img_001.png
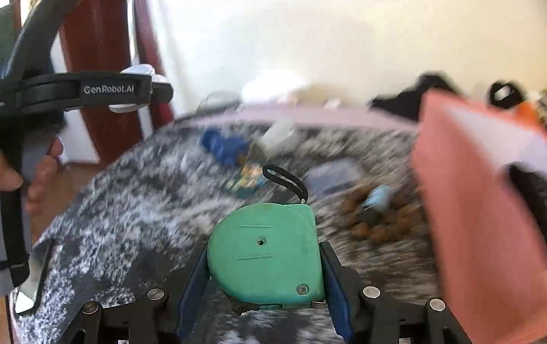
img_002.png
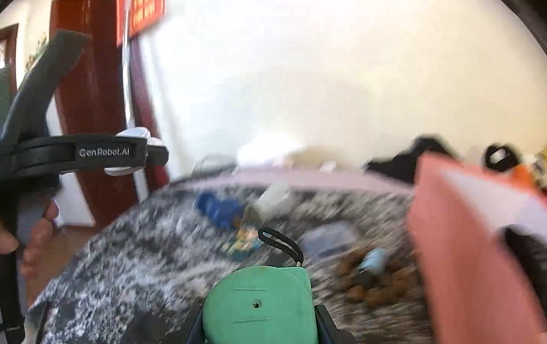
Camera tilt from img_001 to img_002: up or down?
up
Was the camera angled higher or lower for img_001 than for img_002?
lower
